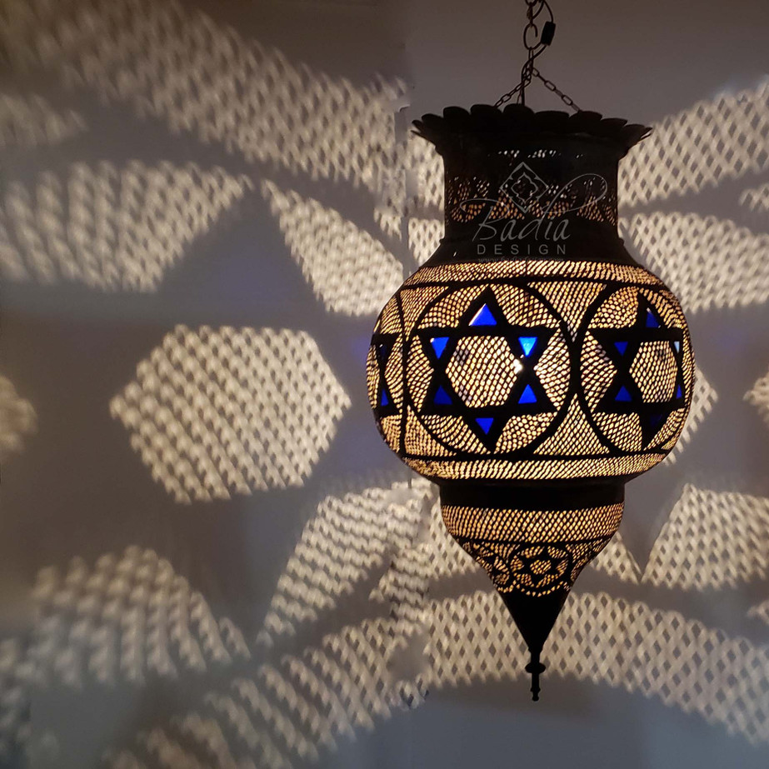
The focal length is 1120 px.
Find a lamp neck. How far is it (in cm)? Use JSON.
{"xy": [532, 198], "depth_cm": 102.8}
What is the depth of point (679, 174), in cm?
146.0
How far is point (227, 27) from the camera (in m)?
1.380
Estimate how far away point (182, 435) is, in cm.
133.8
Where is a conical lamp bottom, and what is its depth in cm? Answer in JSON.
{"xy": [532, 547], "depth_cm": 101.7}
